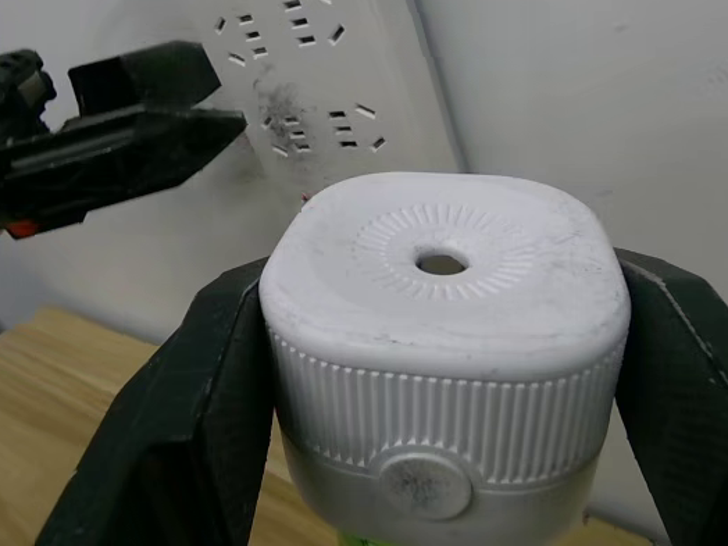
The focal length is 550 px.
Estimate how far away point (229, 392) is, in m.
0.07
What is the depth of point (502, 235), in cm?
9.5
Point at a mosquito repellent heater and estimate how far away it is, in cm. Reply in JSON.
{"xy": [448, 338], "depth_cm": 6.8}
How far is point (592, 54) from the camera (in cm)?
17.7
